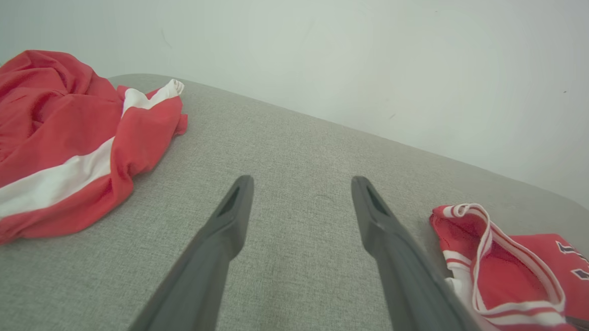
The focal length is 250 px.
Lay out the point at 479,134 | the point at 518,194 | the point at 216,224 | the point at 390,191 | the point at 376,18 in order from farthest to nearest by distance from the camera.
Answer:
the point at 479,134 → the point at 376,18 → the point at 518,194 → the point at 390,191 → the point at 216,224

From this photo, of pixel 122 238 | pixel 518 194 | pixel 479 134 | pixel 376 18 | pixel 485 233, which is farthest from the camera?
pixel 479 134

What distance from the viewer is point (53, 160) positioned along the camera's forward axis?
0.176 meters

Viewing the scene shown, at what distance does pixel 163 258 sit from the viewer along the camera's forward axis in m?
0.171

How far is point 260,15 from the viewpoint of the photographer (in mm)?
545

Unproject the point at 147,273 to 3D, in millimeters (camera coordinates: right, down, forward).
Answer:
(-101, 75, 161)

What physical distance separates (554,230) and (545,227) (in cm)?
1.3

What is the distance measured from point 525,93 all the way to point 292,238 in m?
0.741

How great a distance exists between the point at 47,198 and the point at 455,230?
0.346 metres

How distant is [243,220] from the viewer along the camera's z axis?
0.289ft

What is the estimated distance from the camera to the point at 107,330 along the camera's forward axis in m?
0.134

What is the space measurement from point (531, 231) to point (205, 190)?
429 mm

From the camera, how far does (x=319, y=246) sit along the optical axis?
20.9cm

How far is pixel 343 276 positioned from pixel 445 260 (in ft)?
0.354

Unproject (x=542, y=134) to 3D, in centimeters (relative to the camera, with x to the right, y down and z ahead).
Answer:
(68.2, -8.7, 64.1)

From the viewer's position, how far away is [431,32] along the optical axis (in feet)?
1.782

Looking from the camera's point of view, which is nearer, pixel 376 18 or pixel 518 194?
pixel 518 194

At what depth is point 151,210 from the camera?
198 millimetres

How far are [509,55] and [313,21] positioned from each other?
1.524ft

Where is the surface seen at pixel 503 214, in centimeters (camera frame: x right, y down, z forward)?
(30.0, 6.9, 33.6)

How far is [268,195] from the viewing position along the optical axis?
0.788 feet

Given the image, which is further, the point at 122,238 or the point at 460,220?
the point at 460,220

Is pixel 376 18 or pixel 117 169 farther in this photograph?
pixel 376 18
